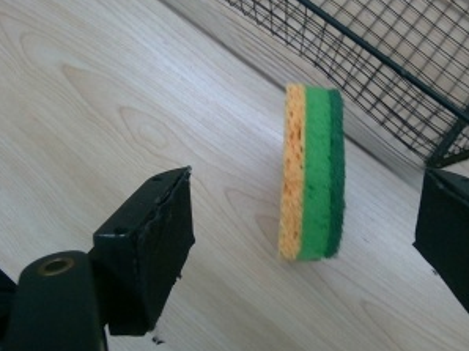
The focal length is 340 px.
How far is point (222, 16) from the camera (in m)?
0.26
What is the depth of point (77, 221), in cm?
23.3
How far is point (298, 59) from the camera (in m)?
0.26
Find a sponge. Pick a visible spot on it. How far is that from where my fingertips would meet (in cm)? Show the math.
Where the fingertips would meet: at (303, 186), depth: about 11.2 cm
Sponge: at (313, 173), depth: about 13.7 cm
Ahead = object depth - fingertip depth = 13.7 - 11.2 = 2.5 cm
Right of the fingertips: about 0.6 cm
Down from the fingertips: about -0.4 cm
Total distance = sqrt(ahead^2 + right^2 + down^2) = sqrt(2.5^2 + 0.6^2 + (-0.4)^2) = 2.6 cm
